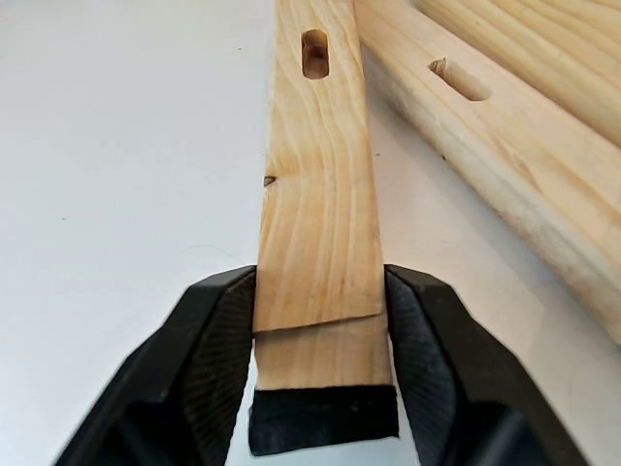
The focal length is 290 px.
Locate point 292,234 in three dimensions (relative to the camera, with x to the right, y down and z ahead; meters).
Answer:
(-0.008, -0.006, 0.095)

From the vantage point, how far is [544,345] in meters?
0.092

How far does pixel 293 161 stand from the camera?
0.350 ft

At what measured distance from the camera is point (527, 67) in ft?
0.432

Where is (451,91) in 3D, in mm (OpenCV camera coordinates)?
(54, -65, 117)

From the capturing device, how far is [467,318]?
0.209 feet

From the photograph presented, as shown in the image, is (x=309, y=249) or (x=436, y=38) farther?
(x=436, y=38)

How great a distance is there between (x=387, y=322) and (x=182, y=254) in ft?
0.261

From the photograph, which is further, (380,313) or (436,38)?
(436,38)

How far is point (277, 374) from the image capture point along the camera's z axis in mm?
81

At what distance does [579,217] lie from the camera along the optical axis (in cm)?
8.2

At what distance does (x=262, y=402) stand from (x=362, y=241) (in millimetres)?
54

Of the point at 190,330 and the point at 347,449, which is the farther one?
the point at 347,449

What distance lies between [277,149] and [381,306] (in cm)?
6.8

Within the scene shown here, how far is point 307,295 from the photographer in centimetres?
8.7

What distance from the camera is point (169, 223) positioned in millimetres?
121

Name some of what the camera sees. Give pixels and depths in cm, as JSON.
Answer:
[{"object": "outer leg", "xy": [315, 193], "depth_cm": 10.0}]

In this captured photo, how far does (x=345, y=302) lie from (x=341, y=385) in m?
0.022
